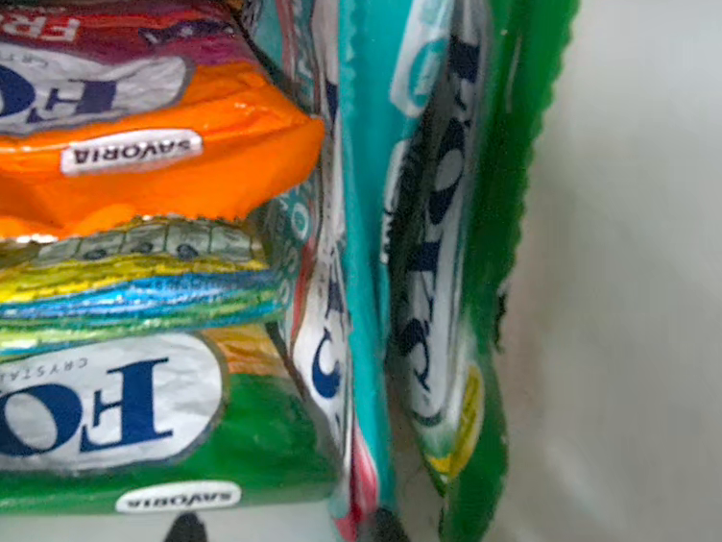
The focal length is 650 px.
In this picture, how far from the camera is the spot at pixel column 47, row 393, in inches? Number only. 7.5
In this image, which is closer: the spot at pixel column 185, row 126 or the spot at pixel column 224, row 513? spot at pixel column 185, row 126
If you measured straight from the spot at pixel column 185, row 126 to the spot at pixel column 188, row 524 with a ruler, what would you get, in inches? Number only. 3.7
